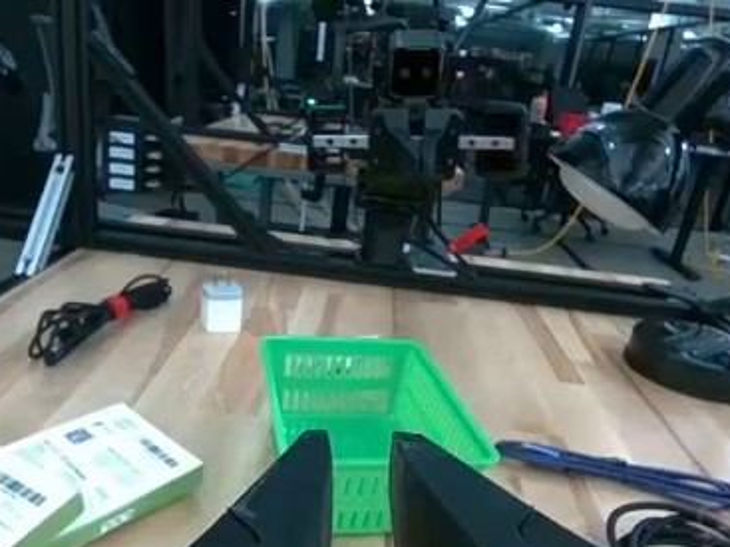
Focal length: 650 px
Along the approach direction, how far is the green bin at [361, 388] past the fingertips? (Unit: cm) Number only. 32.5
